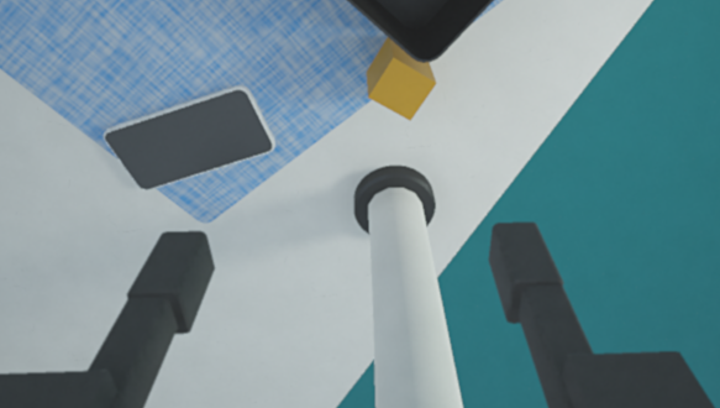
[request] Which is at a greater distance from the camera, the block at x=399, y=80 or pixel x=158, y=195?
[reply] Pixel x=158, y=195.
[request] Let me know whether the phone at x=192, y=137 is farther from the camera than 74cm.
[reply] Nope.
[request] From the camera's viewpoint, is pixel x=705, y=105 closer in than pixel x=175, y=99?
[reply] Nope.
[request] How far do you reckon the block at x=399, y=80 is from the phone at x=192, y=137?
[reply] 21.9cm.
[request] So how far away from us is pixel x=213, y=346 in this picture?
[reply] 70.9cm.
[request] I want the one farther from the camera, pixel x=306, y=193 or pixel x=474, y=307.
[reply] Pixel x=474, y=307.
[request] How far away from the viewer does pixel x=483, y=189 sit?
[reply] 57.0cm.
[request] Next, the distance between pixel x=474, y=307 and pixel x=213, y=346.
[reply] 123.6cm.
